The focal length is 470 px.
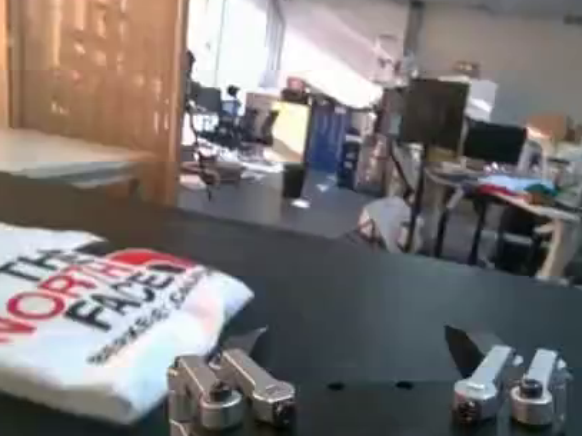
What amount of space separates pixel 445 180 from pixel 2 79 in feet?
6.329

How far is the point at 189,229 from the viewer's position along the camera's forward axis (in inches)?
27.01

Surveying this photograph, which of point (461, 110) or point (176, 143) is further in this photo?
point (461, 110)

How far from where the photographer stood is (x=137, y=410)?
0.266m

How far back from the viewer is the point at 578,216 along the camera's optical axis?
147.6cm

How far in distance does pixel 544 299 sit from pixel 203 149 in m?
5.416

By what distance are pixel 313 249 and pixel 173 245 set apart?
19.5 cm

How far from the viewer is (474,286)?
60.5 centimetres

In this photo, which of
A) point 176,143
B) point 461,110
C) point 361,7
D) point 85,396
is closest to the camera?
point 85,396

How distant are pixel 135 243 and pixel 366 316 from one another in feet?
0.987

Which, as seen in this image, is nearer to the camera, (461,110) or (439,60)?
(461,110)

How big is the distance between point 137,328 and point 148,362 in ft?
0.139

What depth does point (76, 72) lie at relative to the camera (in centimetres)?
165.7

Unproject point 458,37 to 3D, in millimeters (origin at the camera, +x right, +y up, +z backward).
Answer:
(1998, 2148, -5392)

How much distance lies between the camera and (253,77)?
5.607 meters

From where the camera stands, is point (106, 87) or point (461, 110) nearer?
point (106, 87)

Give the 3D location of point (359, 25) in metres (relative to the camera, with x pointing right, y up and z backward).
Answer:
(0.810, 2.253, -5.410)

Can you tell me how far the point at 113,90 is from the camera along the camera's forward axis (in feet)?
5.431

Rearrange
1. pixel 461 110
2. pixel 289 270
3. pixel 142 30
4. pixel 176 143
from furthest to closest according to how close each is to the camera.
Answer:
1. pixel 461 110
2. pixel 142 30
3. pixel 176 143
4. pixel 289 270

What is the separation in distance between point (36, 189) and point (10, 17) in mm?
1142

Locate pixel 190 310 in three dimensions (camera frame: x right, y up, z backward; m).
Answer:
(-0.079, -0.075, -0.382)

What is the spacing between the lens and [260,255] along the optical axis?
61.0 centimetres

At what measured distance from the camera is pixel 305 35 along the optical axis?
5.481 meters
